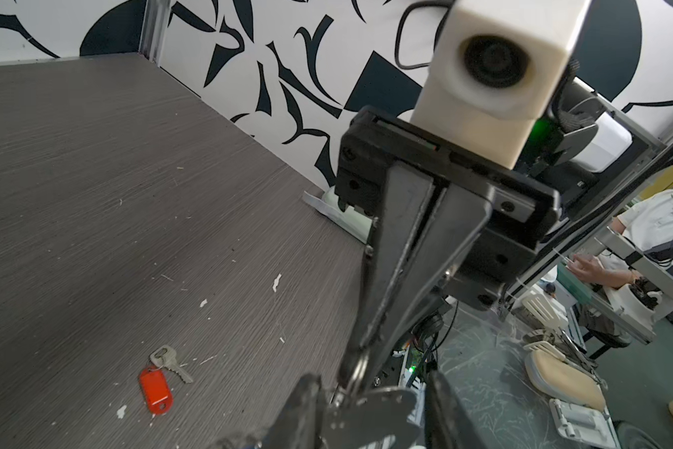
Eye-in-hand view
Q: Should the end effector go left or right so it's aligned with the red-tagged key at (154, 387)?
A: left
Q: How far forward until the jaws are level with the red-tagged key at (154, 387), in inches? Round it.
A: 7 in
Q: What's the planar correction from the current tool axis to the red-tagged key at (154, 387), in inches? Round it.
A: 9 in to the left, 9 in down
